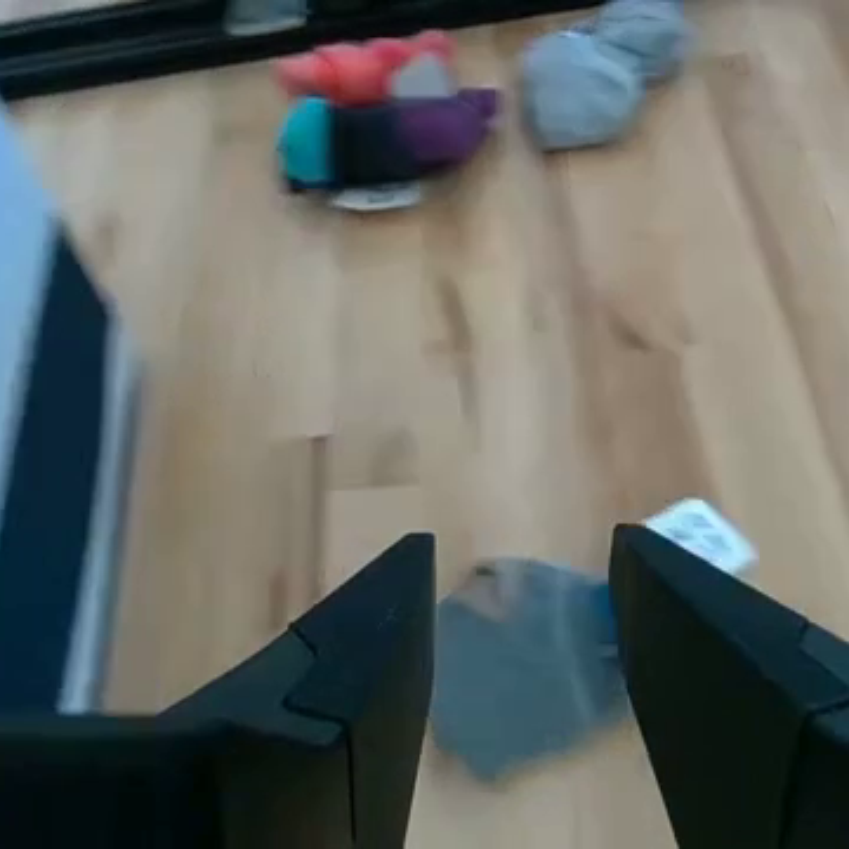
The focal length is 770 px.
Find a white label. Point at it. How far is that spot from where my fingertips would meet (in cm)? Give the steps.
Where the fingertips would meet: pixel (535, 566), depth ≈ 11.0 cm
White label: pixel (689, 522), depth ≈ 33.4 cm
Forward = object depth - fingertip depth = 33.4 - 11.0 = 22.4 cm
Right of the fingertips ≈ 8.9 cm
Down from the fingertips ≈ 2.0 cm
Distance = √(forward² + right² + down²) = √(22.4² + 8.9² + 2.0²) = 24.2 cm
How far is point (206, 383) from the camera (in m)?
0.419
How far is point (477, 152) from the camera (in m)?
0.487
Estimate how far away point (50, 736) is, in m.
0.035
